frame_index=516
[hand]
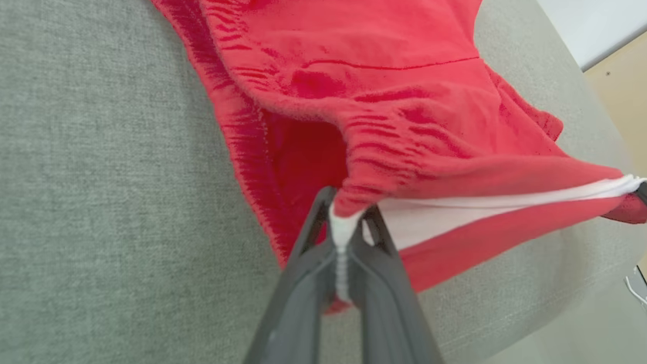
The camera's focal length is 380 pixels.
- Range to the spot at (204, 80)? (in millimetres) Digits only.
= 164
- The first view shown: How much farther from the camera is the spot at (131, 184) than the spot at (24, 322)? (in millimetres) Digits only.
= 25
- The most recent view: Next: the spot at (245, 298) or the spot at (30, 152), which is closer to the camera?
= spot at (30, 152)
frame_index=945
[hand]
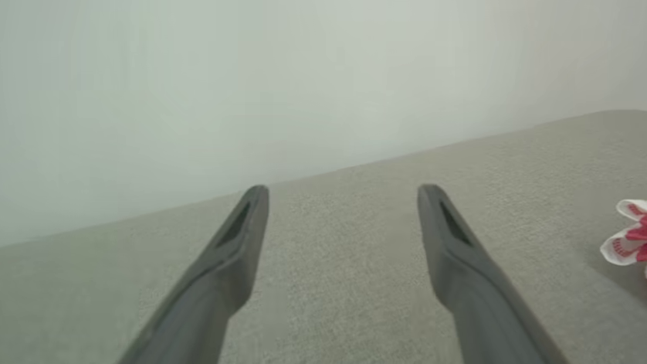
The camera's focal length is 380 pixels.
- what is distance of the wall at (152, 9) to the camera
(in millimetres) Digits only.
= 402
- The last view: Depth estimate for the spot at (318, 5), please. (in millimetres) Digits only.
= 456
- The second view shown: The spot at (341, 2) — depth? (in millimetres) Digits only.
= 463
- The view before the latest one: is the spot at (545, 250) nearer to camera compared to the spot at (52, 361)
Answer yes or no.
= No
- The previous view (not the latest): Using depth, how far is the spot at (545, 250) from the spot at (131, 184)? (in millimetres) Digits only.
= 286
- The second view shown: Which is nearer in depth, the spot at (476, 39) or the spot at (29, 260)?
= spot at (29, 260)
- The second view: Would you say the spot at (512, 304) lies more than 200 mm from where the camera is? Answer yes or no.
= No
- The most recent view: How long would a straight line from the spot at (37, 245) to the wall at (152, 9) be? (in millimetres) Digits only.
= 260
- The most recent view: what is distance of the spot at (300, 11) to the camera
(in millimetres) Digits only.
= 452
